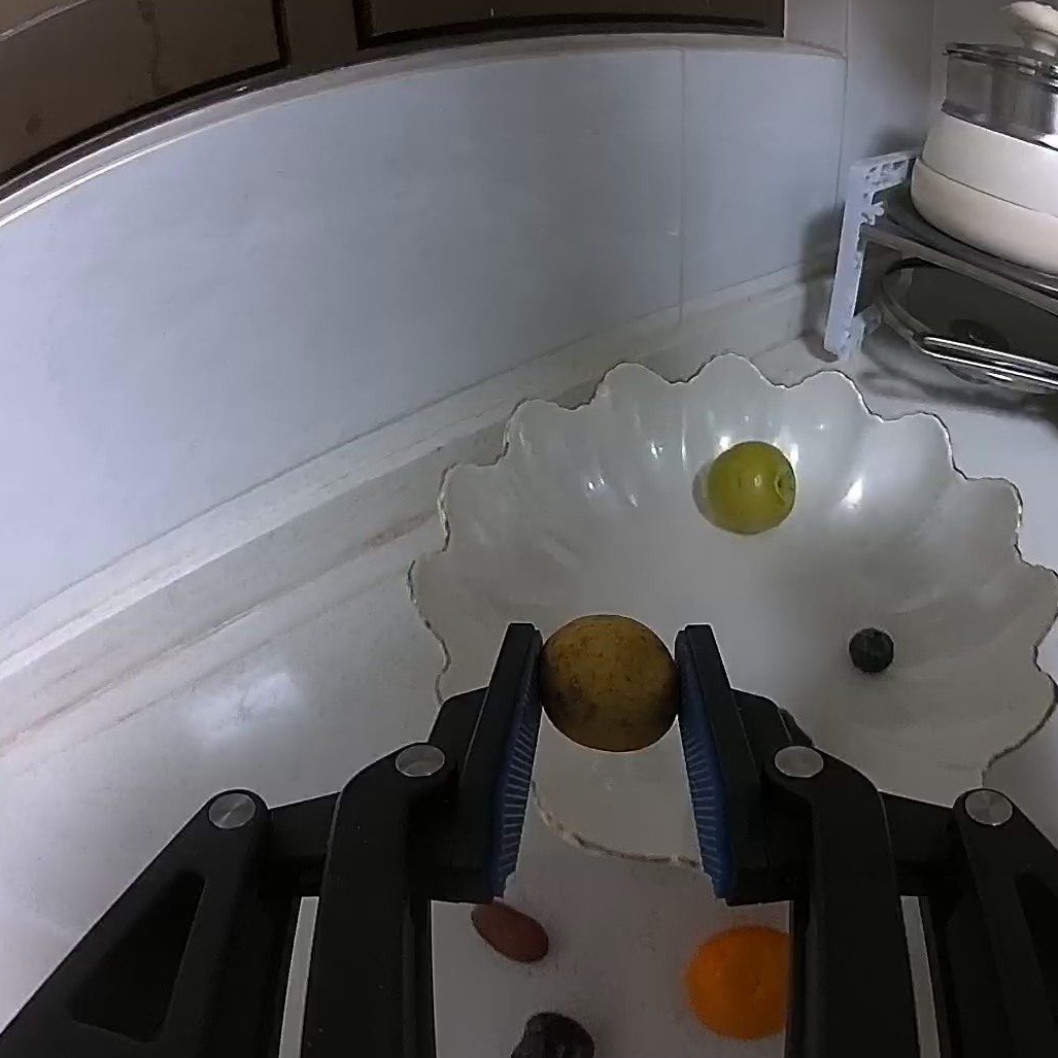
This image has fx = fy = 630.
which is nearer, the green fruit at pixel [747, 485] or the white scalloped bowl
The white scalloped bowl
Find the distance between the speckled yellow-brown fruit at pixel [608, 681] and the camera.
0.104 m
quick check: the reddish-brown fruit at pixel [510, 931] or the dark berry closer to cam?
The reddish-brown fruit
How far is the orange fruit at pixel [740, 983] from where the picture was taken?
0.153 m
